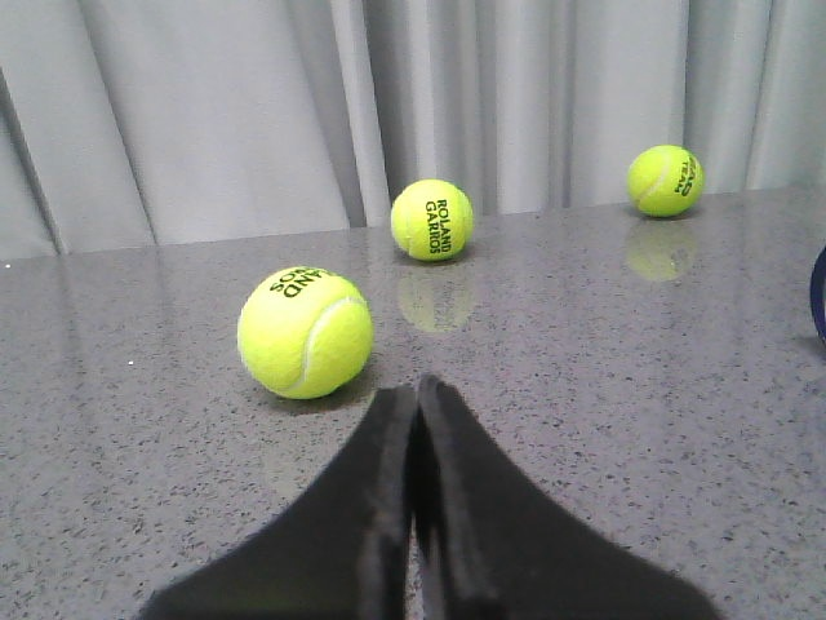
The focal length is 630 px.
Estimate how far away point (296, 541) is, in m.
0.067
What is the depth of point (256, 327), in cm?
30.8
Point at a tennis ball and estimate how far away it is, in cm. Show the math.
Location: (305, 326)
Edge pixels: (238, 332), (372, 332)
Span in the image = 372 - 238 = 134 px
Physical span: about 6.7 cm
Distance = focal length * physical span / span in the image = 630 * 6.7 / 134 = 31.5 cm
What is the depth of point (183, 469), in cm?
28.6
